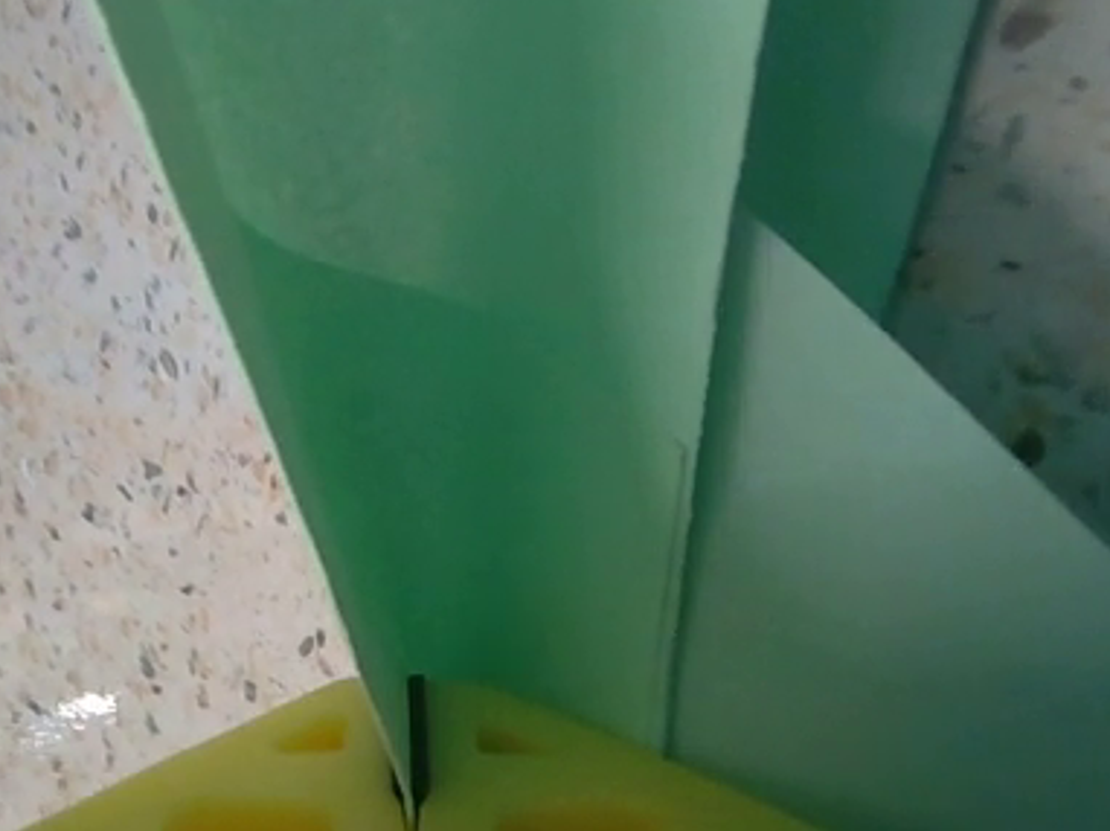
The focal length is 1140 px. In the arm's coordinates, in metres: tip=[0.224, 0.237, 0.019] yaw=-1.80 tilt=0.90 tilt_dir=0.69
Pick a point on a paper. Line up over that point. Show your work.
Paper: pixel (922, 658)
Spot straight below the gripper: (525, 704)
Error right in the image ~ 0.038 m
Error up in the image ~ 0.013 m
Image right, in the arm's axes = (cos(yaw), sin(yaw)) = (cos(-1.80), sin(-1.80)) = (-0.227, -0.974)
Image up, in the arm's axes = (-sin(yaw), cos(yaw)) = (0.974, -0.227)
Move = error right * image right + error up * image up = 0.038 * (-0.227, -0.974) + 0.013 * (0.974, -0.227) = (0.004, -0.040) m
New position = tip + move = (0.224, 0.237) + (0.004, -0.040) = (0.228, 0.197) m
Distance to move = sqrt(0.004**2 + (-0.040)**2) = 0.040 m
Lined up already (within 0.02 m)? 0.040 >= 0.02, so no
